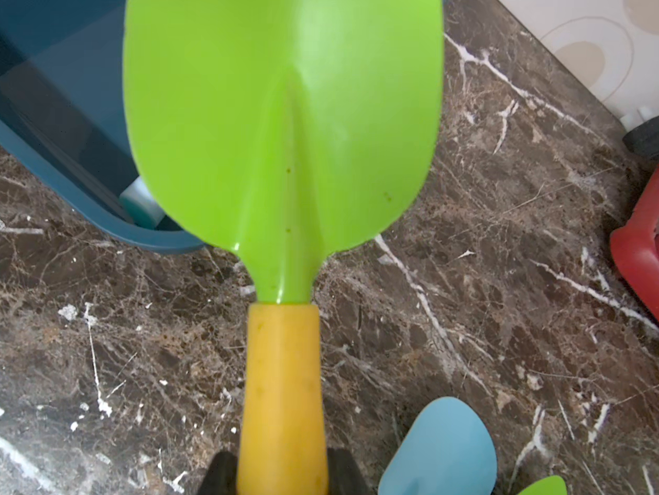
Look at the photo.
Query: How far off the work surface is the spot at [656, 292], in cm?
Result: 2.7 cm.
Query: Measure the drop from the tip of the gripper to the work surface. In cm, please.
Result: 13.5 cm.
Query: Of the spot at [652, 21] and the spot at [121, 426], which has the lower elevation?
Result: The spot at [121, 426].
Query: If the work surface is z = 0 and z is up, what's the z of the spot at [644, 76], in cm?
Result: 2.0 cm.
